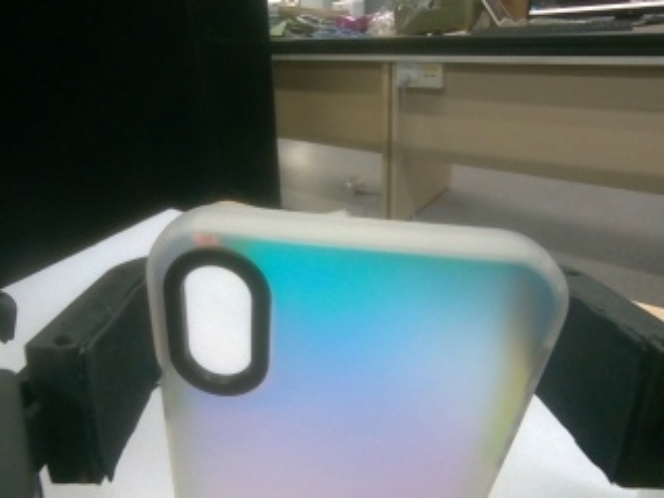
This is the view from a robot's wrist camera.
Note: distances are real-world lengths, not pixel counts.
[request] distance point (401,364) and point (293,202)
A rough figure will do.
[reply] Approximately 218 cm
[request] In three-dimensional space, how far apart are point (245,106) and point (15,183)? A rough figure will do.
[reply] Approximately 70 cm
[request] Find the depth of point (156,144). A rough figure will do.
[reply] Approximately 136 cm
